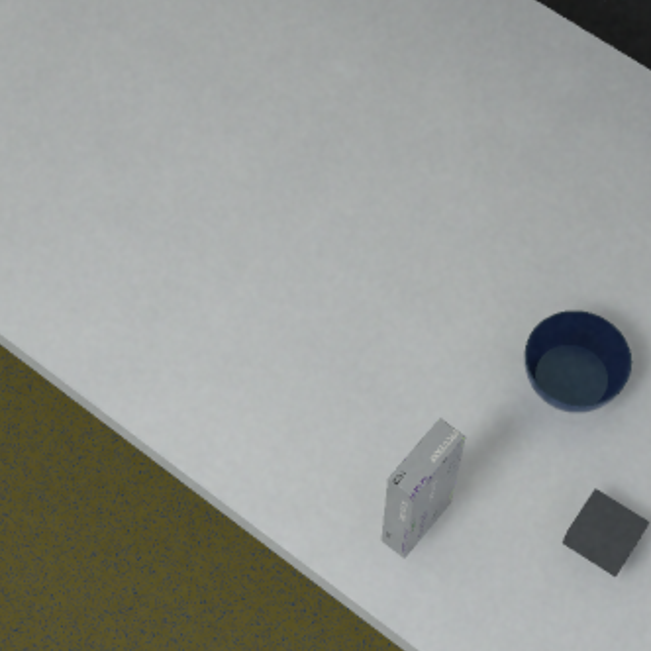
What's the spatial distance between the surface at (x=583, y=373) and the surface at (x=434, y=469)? 226 mm.
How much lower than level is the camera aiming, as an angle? 62°.
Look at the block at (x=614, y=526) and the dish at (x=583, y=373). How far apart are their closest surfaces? 64 mm.
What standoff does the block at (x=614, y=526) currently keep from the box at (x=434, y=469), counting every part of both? 89 mm.
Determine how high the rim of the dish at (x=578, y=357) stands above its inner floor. 34 mm.
